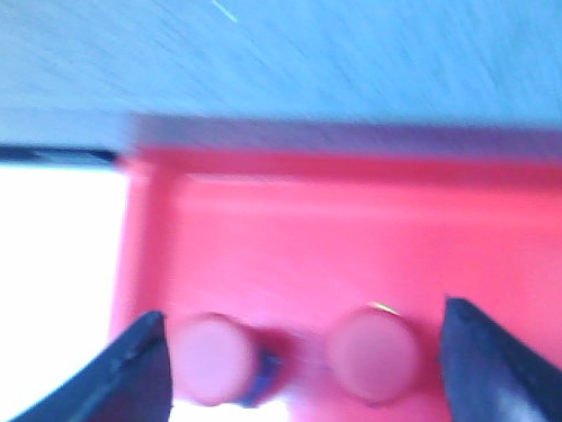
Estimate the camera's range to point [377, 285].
308 millimeters
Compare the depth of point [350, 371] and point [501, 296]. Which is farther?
point [501, 296]
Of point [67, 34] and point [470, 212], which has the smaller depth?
point [67, 34]
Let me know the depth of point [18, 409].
307 millimeters
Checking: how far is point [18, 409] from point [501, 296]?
266 millimeters
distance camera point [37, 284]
330 millimeters
